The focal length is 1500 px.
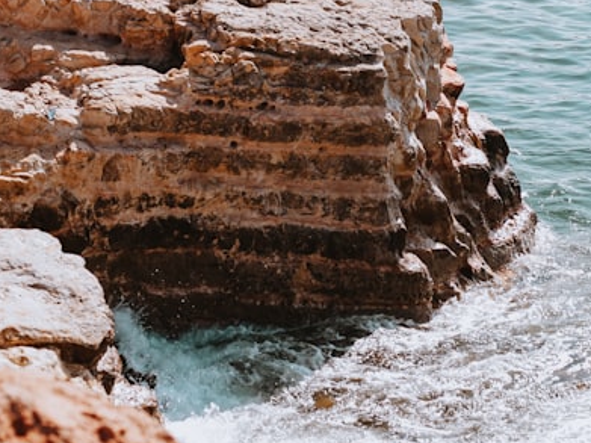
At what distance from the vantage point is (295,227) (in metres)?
9.36

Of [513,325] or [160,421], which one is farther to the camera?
[513,325]

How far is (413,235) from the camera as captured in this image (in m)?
10.0

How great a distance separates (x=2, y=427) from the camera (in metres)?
3.18

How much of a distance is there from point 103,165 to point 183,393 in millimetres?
1436

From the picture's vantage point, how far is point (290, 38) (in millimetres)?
9094

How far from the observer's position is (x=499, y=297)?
10580 millimetres

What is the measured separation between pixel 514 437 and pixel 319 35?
269 cm

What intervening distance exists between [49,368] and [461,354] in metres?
3.56

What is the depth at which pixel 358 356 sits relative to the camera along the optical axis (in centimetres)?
943

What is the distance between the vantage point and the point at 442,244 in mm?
10273

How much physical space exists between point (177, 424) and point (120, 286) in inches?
43.5

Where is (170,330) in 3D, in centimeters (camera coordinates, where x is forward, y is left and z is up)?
(953, 79, -68)

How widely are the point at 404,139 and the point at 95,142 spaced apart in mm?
1905

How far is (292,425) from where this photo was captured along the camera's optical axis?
874 cm

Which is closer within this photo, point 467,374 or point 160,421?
point 160,421

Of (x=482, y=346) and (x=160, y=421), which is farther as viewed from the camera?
(x=482, y=346)

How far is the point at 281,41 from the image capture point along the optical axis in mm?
9074

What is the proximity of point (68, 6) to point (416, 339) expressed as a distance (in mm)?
3107

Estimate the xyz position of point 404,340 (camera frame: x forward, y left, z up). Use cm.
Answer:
(966, -70, -77)

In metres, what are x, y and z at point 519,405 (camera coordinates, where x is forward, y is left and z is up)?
(9.10, -1.36, -1.12)
